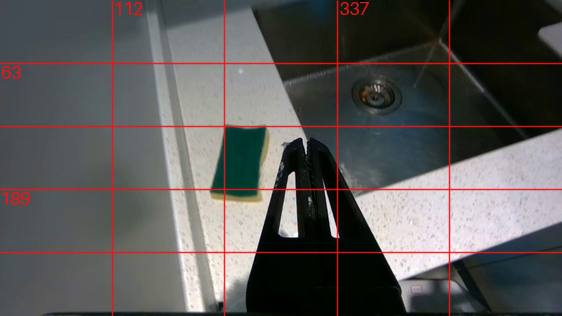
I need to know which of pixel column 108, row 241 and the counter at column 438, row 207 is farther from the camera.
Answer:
counter at column 438, row 207
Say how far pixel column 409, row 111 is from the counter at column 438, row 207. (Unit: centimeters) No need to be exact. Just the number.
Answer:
40
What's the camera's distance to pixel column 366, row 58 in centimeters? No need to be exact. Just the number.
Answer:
72
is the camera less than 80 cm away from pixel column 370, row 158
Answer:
Yes
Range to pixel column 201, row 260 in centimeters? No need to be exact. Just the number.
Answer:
29
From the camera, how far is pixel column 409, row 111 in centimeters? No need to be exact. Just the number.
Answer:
67
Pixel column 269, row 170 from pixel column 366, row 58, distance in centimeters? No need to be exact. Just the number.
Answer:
50
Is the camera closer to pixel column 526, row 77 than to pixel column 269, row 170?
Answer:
No
